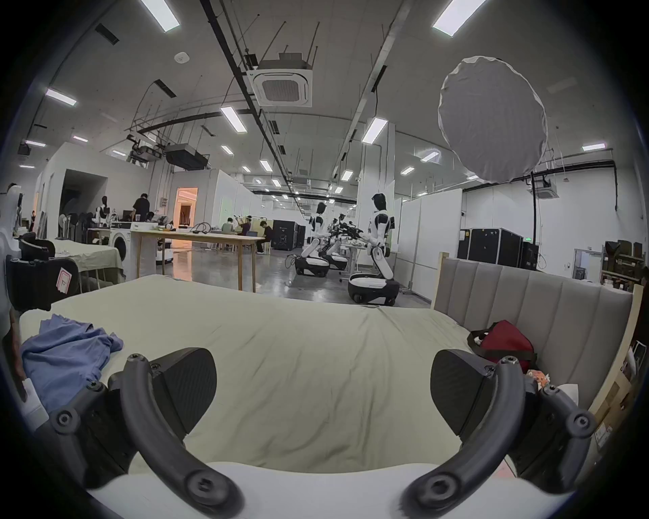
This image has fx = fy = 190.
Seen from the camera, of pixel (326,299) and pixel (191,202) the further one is pixel (191,202).
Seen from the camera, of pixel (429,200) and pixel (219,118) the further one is pixel (219,118).
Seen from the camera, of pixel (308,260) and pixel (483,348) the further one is pixel (308,260).
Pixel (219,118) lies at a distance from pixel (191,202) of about 333 centimetres.
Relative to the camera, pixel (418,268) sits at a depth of 304 centimetres.
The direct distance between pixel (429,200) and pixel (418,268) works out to 118 centimetres.
